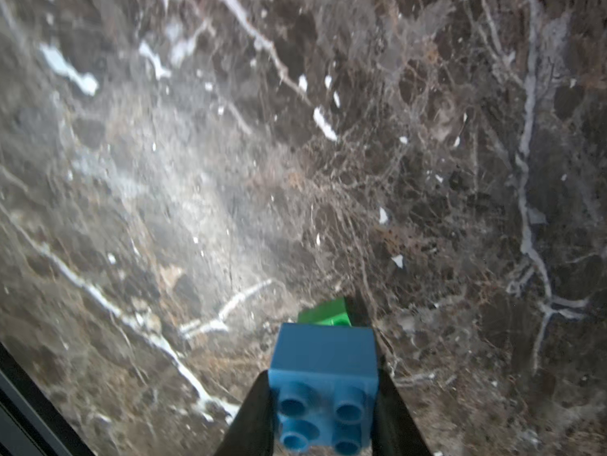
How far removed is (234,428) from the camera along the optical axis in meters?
0.07

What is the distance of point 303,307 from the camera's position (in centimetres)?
17.6

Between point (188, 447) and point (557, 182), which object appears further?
point (188, 447)

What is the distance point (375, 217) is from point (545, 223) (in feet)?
0.34

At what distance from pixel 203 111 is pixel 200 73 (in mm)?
17

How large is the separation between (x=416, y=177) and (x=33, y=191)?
22.0 centimetres

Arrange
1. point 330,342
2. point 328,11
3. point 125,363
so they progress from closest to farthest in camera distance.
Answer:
point 330,342 → point 328,11 → point 125,363

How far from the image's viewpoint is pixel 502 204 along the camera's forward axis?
0.506 feet

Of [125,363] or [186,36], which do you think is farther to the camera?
[125,363]

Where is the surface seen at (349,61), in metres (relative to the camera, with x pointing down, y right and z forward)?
(-0.080, 0.024, 0.141)

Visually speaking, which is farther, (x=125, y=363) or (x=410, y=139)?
(x=125, y=363)

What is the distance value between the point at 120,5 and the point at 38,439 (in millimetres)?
275

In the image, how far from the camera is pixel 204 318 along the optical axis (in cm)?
18.0

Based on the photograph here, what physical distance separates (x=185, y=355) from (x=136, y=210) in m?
0.09

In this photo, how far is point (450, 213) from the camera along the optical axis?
15.7 centimetres

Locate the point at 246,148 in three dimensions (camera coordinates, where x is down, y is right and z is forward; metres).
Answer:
(-0.041, -0.031, 0.154)

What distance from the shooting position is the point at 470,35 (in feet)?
0.44

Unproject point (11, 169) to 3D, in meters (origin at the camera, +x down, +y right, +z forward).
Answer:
(-0.031, -0.163, 0.162)

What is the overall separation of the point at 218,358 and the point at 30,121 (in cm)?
16.6

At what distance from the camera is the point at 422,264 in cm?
16.5

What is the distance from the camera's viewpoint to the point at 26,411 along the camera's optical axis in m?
0.20

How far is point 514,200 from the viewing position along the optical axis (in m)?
0.15

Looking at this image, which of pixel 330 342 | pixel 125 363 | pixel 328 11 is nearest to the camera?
pixel 330 342
